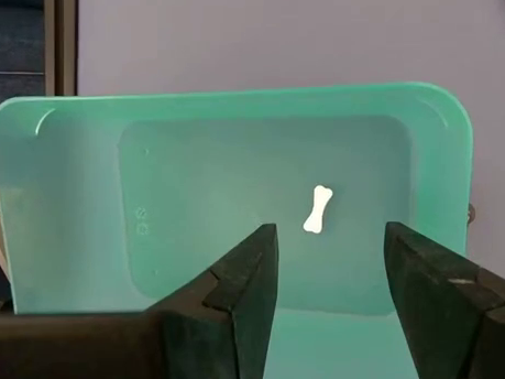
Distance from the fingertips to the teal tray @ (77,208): 17 centimeters.
